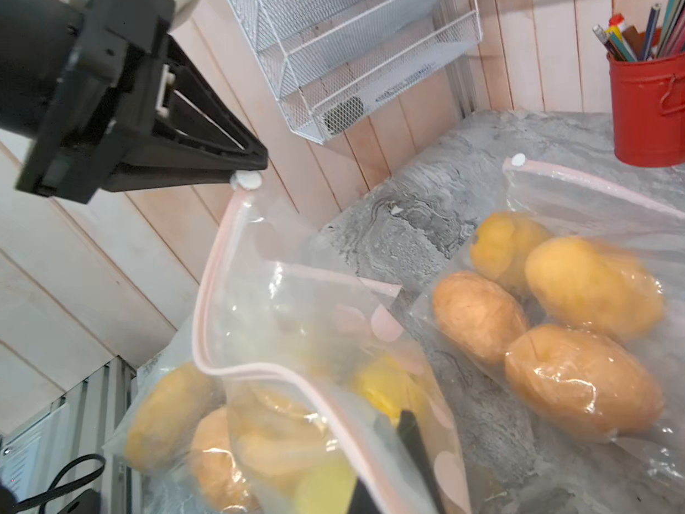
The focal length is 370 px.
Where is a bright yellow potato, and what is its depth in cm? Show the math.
Pixel: (593, 286)
Edges: (582, 327), (608, 245)
Span in the image = √((608 − 582)² + (327 − 245)²) = 86 px
Physical span ≈ 5.7 cm
Distance = focal length × physical span ÷ span in the image = 370 × 5.7 ÷ 86 = 24.5 cm
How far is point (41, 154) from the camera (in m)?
0.158
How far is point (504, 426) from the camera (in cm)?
27.2
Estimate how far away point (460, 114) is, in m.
0.800
